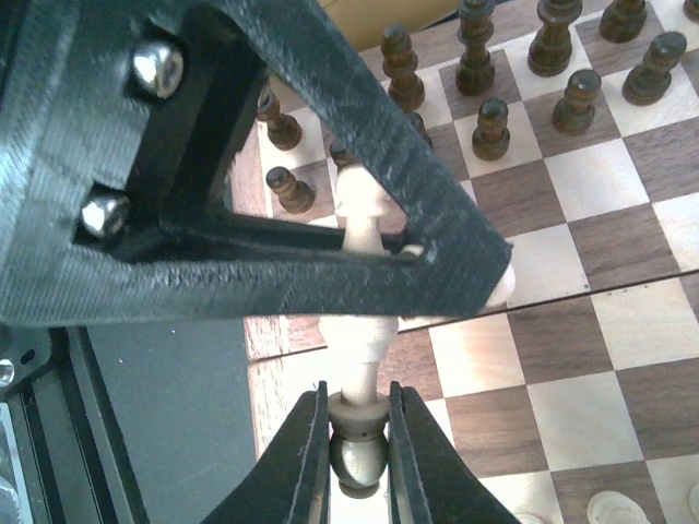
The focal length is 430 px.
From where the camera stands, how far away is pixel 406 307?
0.075m

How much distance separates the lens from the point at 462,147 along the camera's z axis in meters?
0.188

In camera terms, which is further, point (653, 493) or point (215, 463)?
point (215, 463)

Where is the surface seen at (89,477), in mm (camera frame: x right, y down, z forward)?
(-137, 114, 225)

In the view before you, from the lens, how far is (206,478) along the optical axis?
20.8 centimetres

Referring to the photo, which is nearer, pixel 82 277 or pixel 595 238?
pixel 82 277

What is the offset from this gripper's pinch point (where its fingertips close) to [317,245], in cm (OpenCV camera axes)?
(-0.9, -3.7, 0.1)

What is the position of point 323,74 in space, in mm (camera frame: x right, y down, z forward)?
(-3, -26, 58)

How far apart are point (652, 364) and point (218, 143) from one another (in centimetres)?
15.9

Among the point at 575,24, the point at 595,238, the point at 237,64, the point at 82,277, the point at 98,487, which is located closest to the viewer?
the point at 82,277

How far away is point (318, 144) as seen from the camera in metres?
0.209

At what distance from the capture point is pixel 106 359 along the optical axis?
0.793 feet

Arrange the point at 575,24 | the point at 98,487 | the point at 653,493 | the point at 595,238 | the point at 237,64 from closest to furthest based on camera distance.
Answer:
the point at 237,64
the point at 653,493
the point at 595,238
the point at 575,24
the point at 98,487

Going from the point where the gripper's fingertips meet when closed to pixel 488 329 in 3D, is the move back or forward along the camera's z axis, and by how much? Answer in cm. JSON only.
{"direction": "forward", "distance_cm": 7.0}

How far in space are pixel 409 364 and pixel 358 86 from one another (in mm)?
130

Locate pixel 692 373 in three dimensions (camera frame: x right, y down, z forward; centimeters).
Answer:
(11.9, 3.8, 14.5)

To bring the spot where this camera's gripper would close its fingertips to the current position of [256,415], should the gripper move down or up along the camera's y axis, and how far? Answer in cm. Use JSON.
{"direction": "down", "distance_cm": 3.2}

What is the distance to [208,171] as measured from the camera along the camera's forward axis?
0.091m

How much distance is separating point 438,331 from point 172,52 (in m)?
0.142

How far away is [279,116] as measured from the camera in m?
0.197

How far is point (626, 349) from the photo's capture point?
15.2 cm

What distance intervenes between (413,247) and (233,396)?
0.536 ft

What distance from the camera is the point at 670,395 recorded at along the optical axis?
5.70 inches

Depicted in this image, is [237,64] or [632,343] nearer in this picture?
[237,64]

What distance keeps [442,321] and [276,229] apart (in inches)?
3.83

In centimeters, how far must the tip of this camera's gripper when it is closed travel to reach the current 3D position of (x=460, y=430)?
8.2

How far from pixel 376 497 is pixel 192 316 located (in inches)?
5.16
